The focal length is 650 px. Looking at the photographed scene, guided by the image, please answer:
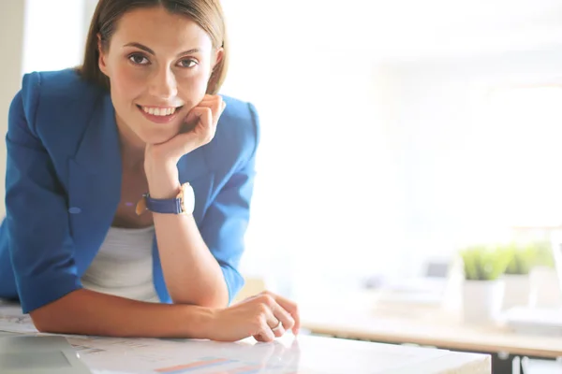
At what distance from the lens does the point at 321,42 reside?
270 inches

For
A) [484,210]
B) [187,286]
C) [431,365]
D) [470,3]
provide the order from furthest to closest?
[484,210] > [470,3] > [187,286] > [431,365]

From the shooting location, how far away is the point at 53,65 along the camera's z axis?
7.85ft

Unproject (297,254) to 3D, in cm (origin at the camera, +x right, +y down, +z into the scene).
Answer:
(16, 66, 629)

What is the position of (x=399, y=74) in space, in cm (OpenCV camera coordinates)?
(142, -135, 775)

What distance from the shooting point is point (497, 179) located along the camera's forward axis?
7.05 metres

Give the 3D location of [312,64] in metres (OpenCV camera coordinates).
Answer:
(0.32, -1.25, 6.61)

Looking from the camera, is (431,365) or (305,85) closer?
(431,365)

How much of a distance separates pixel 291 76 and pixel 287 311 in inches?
204

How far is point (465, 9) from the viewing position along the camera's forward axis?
597cm

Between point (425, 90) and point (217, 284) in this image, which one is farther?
point (425, 90)

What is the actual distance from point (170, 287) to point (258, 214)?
4391mm

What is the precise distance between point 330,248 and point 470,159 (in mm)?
1869

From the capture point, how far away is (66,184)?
1.17 meters

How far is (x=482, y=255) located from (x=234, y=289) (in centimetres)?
150

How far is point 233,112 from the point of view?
131 cm

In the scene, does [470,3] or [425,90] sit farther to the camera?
[425,90]

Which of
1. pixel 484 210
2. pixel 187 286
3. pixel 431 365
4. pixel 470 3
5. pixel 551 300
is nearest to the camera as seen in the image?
pixel 431 365

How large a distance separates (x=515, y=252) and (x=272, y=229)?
3.40m

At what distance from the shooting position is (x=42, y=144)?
1.18 meters

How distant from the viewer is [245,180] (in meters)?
1.31

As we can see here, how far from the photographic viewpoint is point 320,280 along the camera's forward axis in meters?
6.76

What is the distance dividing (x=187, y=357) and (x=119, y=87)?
1.59ft
